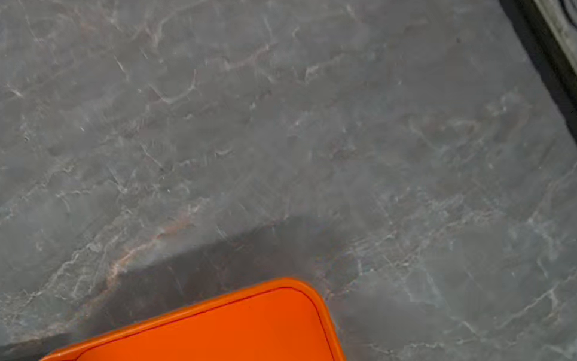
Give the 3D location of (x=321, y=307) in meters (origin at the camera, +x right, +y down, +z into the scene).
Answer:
(0.016, 0.066, 0.225)

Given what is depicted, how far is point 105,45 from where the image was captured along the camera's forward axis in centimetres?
34.5

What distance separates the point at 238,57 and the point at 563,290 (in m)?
0.272

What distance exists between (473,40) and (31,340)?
1.305 feet

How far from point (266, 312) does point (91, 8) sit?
304mm

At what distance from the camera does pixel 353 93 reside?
1.098 ft

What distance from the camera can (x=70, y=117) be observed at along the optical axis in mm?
322

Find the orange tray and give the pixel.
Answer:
[200, 311]

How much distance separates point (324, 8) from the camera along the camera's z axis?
36.0 cm

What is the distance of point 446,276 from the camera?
0.949 ft

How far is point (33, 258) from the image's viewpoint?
280mm

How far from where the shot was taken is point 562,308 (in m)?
0.287

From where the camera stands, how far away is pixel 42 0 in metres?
0.361

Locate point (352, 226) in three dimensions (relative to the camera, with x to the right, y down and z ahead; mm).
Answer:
(42, 32, 299)

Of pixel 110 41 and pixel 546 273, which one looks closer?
pixel 546 273

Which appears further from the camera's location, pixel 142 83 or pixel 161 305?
pixel 142 83

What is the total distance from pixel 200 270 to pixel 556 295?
0.229 metres

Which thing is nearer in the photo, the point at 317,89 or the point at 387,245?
the point at 387,245
